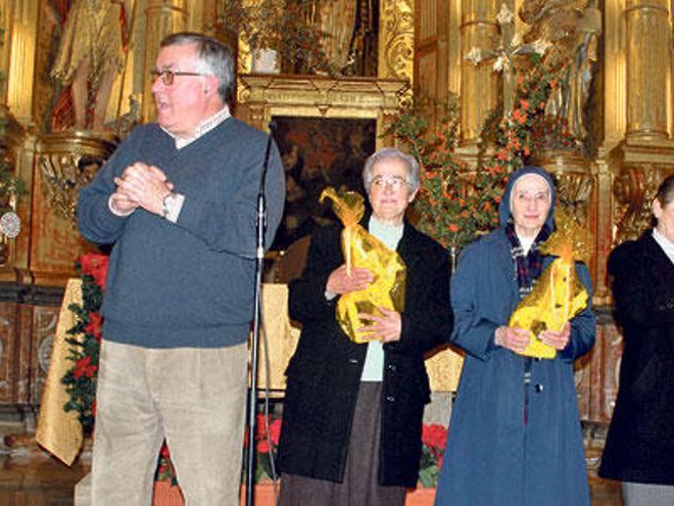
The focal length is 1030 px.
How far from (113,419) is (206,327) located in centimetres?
36

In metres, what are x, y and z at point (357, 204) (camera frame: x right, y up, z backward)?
(0.07, 0.16, -3.44)

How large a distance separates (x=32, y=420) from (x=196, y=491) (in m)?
5.20

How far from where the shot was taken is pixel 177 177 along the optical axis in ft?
9.58

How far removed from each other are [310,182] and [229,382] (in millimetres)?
6385

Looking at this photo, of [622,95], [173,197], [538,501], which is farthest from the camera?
[622,95]

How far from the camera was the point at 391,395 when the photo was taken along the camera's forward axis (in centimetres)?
342

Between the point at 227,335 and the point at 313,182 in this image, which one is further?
the point at 313,182

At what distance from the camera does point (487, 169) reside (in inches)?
222

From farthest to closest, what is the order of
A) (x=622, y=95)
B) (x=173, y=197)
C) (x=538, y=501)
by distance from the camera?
(x=622, y=95) > (x=538, y=501) > (x=173, y=197)

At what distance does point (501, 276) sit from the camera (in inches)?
141

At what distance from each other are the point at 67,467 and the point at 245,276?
13.5 feet

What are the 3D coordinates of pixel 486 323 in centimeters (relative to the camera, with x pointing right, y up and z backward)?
(51, -24, -350)

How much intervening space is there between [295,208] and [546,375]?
5.82 meters

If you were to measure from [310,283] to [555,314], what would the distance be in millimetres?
827

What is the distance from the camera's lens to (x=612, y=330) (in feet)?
25.6

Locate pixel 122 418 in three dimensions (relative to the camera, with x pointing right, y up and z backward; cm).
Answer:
(-59, -46, -285)

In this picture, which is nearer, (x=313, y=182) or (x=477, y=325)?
(x=477, y=325)

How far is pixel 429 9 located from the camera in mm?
9713

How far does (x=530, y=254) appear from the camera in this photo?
3581mm

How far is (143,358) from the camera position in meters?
2.85

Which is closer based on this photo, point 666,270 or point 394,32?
point 666,270

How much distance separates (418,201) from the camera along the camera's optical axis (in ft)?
18.9
